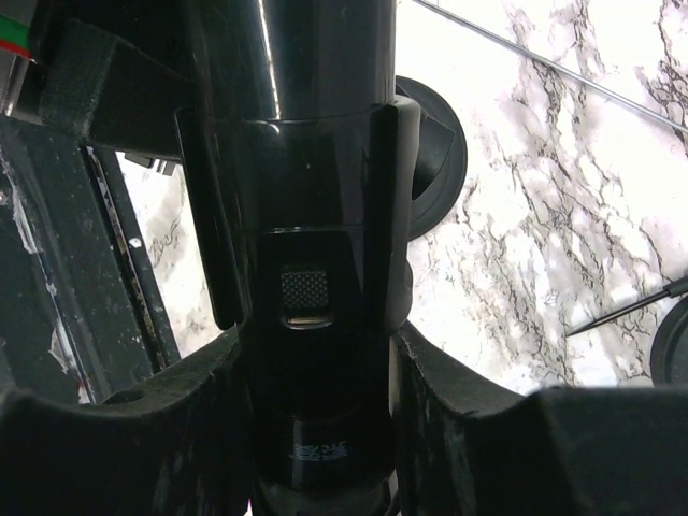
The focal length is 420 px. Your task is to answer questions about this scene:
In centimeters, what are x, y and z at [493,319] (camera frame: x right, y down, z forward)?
(10.1, 4.1, 29.0)

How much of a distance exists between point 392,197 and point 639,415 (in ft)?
0.220

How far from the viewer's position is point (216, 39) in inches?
2.98

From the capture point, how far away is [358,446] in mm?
111

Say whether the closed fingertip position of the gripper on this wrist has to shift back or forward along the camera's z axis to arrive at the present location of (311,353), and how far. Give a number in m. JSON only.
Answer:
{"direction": "back", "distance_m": 0.051}

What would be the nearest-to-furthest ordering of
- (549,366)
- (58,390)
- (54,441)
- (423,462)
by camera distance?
(54,441), (423,462), (549,366), (58,390)

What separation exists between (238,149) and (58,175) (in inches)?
12.49

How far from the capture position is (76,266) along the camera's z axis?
32.9 cm

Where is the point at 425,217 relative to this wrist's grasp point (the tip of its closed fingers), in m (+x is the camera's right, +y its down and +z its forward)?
(0.057, -0.048, 0.131)

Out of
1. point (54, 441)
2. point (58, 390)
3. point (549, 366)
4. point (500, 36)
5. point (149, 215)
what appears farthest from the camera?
point (58, 390)

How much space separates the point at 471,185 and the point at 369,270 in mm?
208

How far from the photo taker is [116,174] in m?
0.318

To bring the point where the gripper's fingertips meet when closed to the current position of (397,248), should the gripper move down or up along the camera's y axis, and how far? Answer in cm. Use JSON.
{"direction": "up", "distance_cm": 2.2}

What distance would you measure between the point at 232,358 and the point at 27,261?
329 mm

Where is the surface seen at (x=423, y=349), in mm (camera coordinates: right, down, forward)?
(18, 21, 101)

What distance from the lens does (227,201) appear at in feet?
0.289

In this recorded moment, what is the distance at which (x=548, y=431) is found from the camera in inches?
1.25

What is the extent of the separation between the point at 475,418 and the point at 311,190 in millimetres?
55

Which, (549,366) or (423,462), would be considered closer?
(423,462)

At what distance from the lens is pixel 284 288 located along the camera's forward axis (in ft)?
0.304

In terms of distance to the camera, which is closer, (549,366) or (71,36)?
(71,36)

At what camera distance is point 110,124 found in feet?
0.274

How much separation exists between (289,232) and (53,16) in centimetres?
5.9

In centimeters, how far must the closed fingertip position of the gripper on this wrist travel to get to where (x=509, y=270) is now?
17.9

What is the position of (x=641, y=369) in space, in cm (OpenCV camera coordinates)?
(19.8, 7.3, 28.0)

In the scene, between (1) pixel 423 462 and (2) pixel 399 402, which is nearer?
(1) pixel 423 462

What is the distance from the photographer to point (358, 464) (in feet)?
0.369
